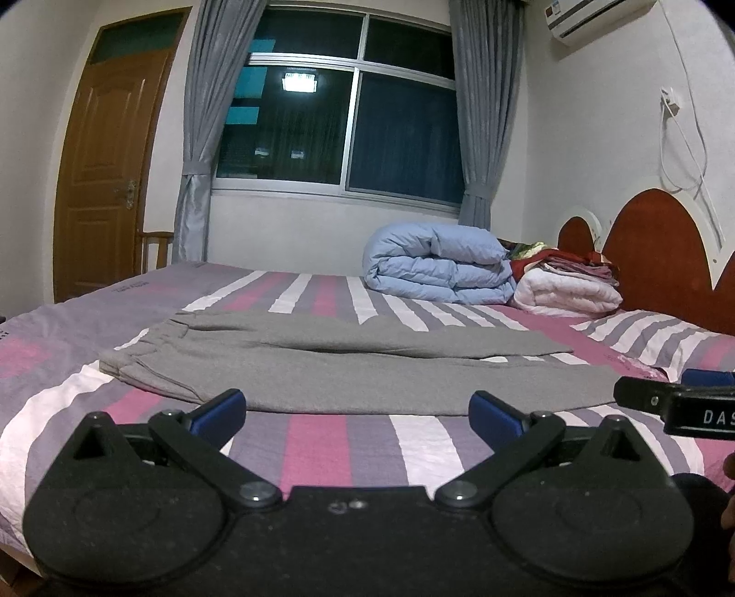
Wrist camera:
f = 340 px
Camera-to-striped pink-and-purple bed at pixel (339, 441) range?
~0.3 m

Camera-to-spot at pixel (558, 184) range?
~1.6 m

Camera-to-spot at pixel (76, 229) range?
~1.5 m

